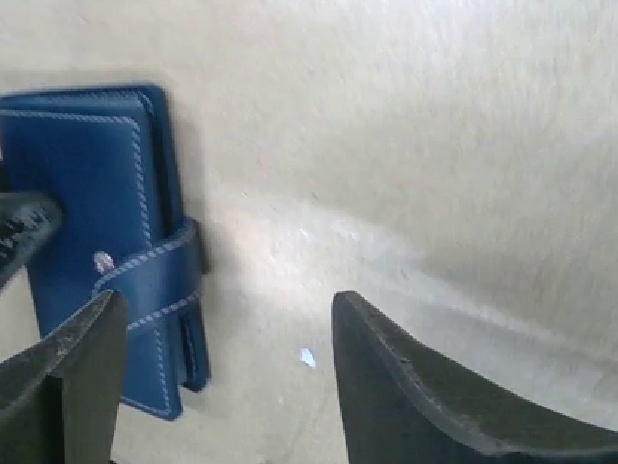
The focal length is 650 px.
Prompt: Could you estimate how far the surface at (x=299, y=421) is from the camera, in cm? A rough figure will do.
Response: 20cm

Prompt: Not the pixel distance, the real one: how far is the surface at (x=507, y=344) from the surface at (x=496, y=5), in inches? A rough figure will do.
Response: 3in

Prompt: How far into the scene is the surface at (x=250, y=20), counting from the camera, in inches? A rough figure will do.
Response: 7in

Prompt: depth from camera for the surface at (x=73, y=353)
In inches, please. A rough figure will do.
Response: 4in

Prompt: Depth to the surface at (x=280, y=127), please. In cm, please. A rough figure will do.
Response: 17cm

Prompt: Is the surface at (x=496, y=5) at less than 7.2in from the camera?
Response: yes

